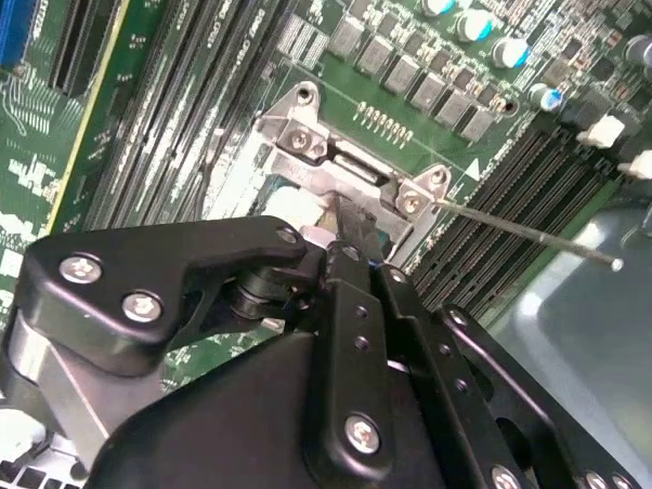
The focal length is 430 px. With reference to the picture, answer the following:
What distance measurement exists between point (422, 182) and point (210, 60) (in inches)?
3.31

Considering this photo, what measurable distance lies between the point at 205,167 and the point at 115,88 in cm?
4.0

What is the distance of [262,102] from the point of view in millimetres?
145

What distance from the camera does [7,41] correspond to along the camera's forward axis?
0.126m

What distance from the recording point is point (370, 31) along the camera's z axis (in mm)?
136

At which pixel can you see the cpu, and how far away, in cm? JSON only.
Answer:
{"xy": [289, 202], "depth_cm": 15.6}

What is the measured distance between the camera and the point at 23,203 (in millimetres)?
159

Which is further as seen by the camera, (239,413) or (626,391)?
(626,391)

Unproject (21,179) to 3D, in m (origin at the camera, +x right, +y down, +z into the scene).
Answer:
(-0.113, -0.024, 0.155)

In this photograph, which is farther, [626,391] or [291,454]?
[626,391]

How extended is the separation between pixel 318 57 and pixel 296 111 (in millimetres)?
19

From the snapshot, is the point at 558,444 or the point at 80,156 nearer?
the point at 558,444

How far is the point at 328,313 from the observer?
0.089 metres

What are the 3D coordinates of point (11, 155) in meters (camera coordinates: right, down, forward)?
(-0.113, -0.032, 0.150)

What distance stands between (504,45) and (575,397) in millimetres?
119

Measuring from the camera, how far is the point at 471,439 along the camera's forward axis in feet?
0.234

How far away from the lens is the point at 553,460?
8.6 centimetres

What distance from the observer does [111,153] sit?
0.487 feet
